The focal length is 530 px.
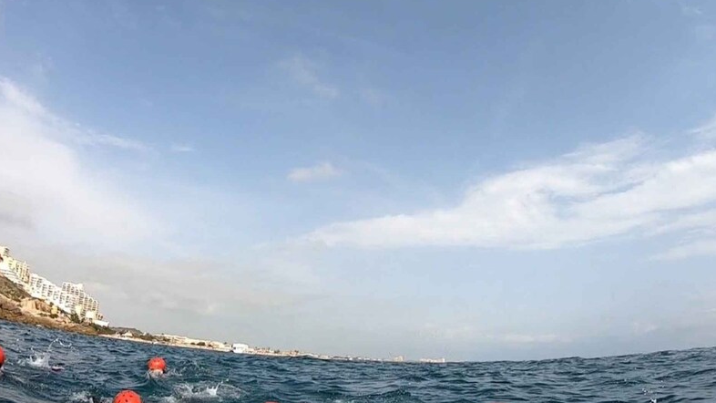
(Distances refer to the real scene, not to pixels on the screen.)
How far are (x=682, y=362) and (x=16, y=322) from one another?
73.8m

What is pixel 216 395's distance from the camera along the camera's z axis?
20011 mm

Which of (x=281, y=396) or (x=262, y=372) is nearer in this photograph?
(x=281, y=396)

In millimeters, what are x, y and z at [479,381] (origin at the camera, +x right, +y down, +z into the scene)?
(6832, 10134, 30513)

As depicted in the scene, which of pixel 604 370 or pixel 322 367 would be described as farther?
pixel 322 367

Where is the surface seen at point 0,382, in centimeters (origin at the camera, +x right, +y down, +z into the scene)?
(-1093, 552, 1622)

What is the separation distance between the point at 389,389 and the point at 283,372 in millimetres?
11527

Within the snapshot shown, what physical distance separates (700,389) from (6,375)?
2428 centimetres

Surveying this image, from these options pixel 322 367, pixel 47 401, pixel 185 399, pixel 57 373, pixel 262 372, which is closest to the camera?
pixel 47 401

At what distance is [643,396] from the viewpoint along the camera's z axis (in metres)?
19.5

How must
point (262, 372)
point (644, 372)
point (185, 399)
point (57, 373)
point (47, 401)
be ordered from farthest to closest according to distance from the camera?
point (262, 372) > point (644, 372) > point (57, 373) > point (185, 399) > point (47, 401)

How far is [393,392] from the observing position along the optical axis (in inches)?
946

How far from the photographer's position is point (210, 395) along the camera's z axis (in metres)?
19.8

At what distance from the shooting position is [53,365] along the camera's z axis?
2445 cm

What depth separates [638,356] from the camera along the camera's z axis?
4736cm

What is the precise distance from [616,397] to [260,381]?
16149 mm

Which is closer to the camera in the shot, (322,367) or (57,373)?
(57,373)

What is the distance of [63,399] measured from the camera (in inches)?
612

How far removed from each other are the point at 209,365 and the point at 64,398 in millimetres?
20243

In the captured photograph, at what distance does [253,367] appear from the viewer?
37.5 m

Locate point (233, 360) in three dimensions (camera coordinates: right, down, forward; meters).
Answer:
(-11.23, 14.31, 48.23)

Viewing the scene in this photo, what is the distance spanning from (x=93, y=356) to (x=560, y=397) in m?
29.4

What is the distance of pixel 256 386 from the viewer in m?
24.6
